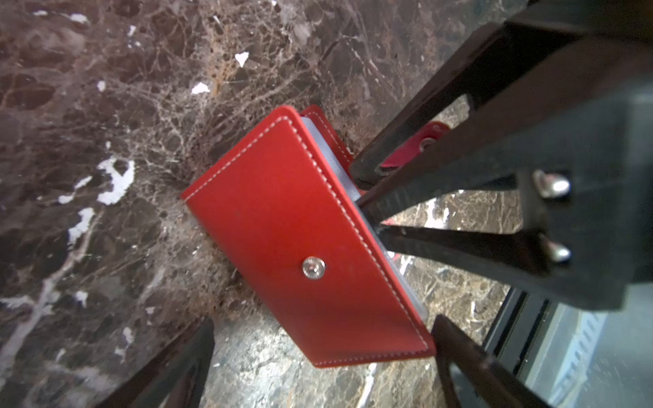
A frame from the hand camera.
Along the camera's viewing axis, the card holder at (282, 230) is 9 centimetres out.
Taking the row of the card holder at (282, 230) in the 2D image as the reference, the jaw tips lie below it.
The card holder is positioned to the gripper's left.
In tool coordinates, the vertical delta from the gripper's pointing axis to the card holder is 4 centimetres up.
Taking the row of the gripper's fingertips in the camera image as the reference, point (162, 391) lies below it.
